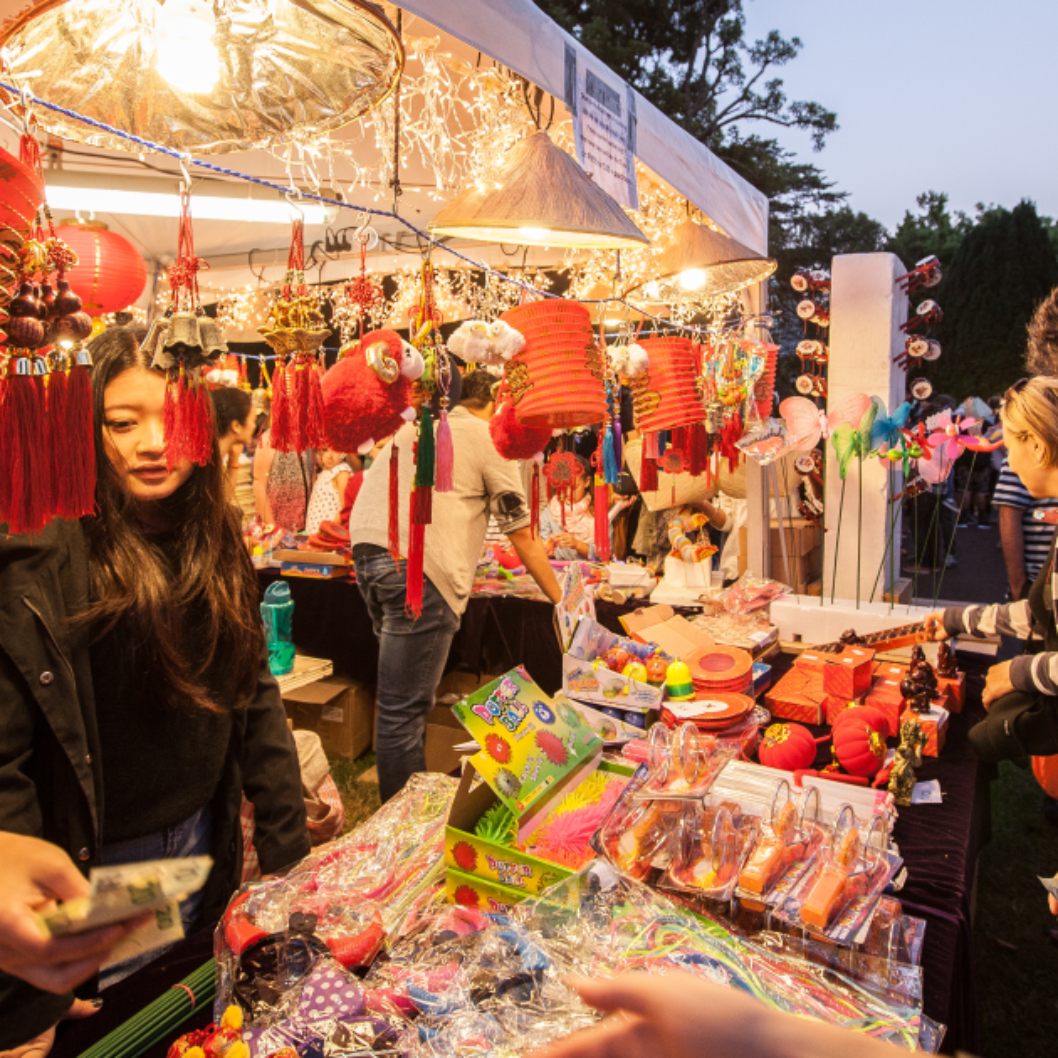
- Is the hanging chinese knot ornament at <37, 392> nearer the camera than the toy in blister pack at <780, 843>, or is it the reverse?
- the hanging chinese knot ornament
- Along the viewing direction, how far away is the hanging red ornament tassel at <27, 445>? Measure in m.
- 0.918 m
- Determine whether the spot at <140, 368> or the person behind stall at <440, 568> is closer to the camera.
- the spot at <140, 368>
- Report the depth value at the spot at <256, 64>. Measure in m.
- 1.143 m
- Between the spot at <857, 506> and the spot at <52, 773>, which is further from where the shot was taken?
- the spot at <857, 506>
